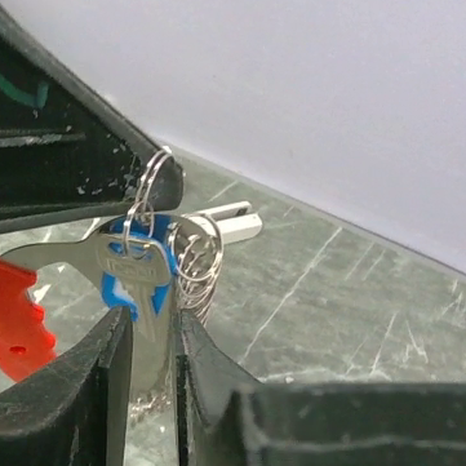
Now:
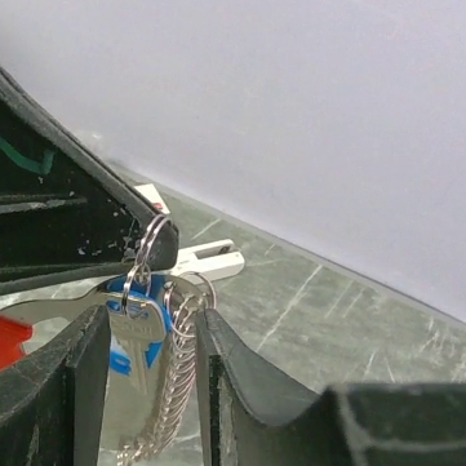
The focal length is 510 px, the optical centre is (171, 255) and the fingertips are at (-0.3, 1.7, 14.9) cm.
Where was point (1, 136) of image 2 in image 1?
out of view
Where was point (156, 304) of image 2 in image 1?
[160, 245]
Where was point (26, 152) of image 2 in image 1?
[19, 84]
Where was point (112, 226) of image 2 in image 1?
[113, 163]
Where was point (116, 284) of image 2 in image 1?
[118, 225]
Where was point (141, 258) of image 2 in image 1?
[142, 196]
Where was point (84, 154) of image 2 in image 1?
[80, 86]
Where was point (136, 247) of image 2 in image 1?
[137, 185]
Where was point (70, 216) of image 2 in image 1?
[67, 152]
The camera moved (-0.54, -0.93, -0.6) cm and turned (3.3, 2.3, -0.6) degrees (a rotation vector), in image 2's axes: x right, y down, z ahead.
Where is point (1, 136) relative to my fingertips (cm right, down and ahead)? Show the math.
Match in image 1: out of view, so can't triangulate
Depth ≈ 13.1 cm
Right of the camera = (x - centre x) × depth / focal length = (1 - 171) × 13.1 / 510 = -4.4 cm
Down from the camera = (y - centre y) × depth / focal length = (136 - 255) × 13.1 / 510 = -3.1 cm
From the fingertips = (right, down, depth) - fingertips = (-4.4, -3.1, 13.1) - (-0.3, 1.7, 14.9) = (-4.1, -4.8, -1.8) cm
Between the fingers? no
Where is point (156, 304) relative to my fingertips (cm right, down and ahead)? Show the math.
Match in image 1: (160, 245)
Lens distortion: small
Without the rotation = (160, 245) rotated by (-3.3, -2.3, 0.6) degrees = (139, 274)
Parallax in y = 274 - 304 = -30 px
Pixels from centre = 274 - 255 = 19 px
Depth = (focal length × move down - pixels from centre × move ahead) / parallax = (510 × (-0.93) - 19 × (-0.6)) / (-30) = (-474.3 - (-11.4)) / (-30) = -462.9 / (-30) = 15.4 cm
Right of the camera = (x - centre x) × depth / focal length = (156 - 171) × 15.4 / 510 = -0.5 cm
Down from the camera = (y - centre y) × depth / focal length = (304 - 255) × 15.4 / 510 = 1.5 cm
From the fingertips = (right, down, depth) - fingertips = (-0.5, 1.5, 15.4) - (-0.3, 1.7, 14.9) = (-0.2, -0.2, 0.5) cm
Between the fingers? yes
